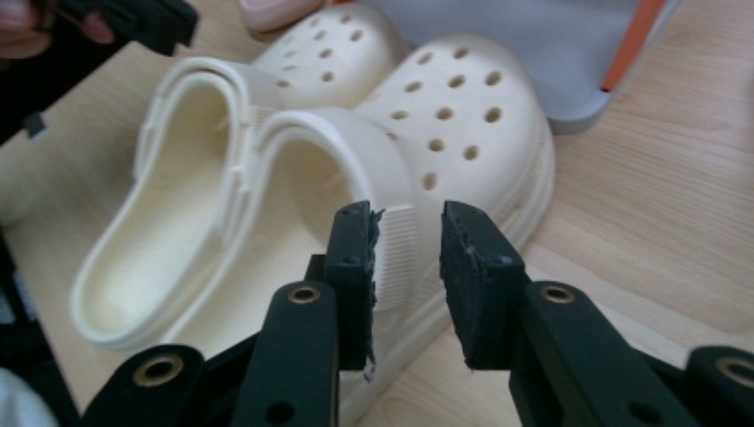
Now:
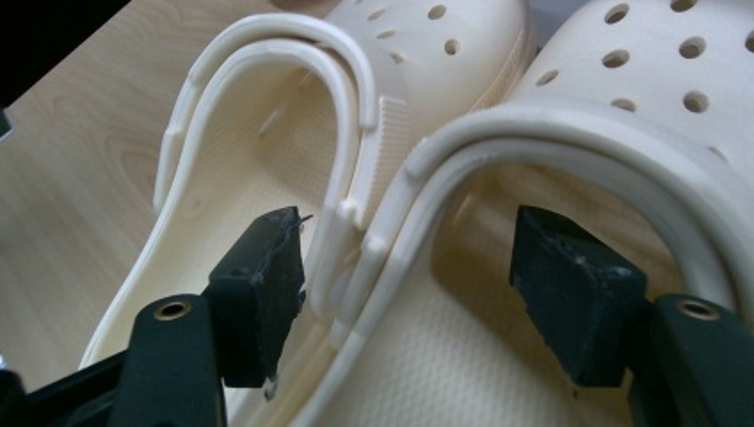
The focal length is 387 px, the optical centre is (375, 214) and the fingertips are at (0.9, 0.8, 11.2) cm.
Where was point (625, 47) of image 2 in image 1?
[420, 80]
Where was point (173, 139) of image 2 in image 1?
[149, 132]
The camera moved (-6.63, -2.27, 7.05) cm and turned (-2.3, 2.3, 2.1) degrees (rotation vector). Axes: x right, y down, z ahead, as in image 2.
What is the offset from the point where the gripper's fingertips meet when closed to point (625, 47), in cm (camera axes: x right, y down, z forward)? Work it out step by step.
In image 1: (420, 80)
Lens distortion: small
With the camera's turn undone = (420, 80) rotated by (2.3, -2.3, -2.1) degrees = (400, 62)
Parallax in x = 400 − 625 = -225 px
Pixels from centre = 400 − 375 = 25 px
Depth = (focal length × move right − pixels from centre × move ahead) ÷ parallax = (387 × (-6.63) − 25 × 7.05) ÷ (-225) = (-2565.81 − 176.25) ÷ (-225) = -2742.06 ÷ (-225) = 12.2 cm
Right of the camera = (x − centre x) × depth ÷ focal length = (625 − 375) × 12.2 ÷ 387 = 7.9 cm
Down from the camera = (y − centre y) × depth ÷ focal length = (47 − 214) × 12.2 ÷ 387 = -5.3 cm
Offset = (right, down, depth) − fingertips = (7.9, -5.3, 12.2) − (0.9, 0.8, 11.2) = (7.0, -6.1, 1.0) cm
Between the fingers? no
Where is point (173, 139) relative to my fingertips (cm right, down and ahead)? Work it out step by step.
In image 1: (149, 132)
Lens distortion: small
With the camera's turn undone = (149, 132) rotated by (2.3, -2.3, -2.1) degrees = (122, 122)
Parallax in x = 122 − 173 = -51 px
Pixels from centre = 122 − 375 = -253 px
Depth = (focal length × move right − pixels from centre × move ahead) ÷ parallax = (387 × (-6.63) − (-253) × 7.05) ÷ (-51) = (-2565.81 − (-1783.65)) ÷ (-51) = -782.16 ÷ (-51) = 15.3 cm
Right of the camera = (x − centre x) × depth ÷ focal length = (173 − 375) × 15.3 ÷ 387 = -8.0 cm
Down from the camera = (y − centre y) × depth ÷ focal length = (139 − 214) × 15.3 ÷ 387 = -3.0 cm
Offset = (right, down, depth) − fingertips = (-8.0, -3.0, 15.3) − (0.9, 0.8, 11.2) = (-8.9, -3.8, 4.1) cm
Between the fingers? no
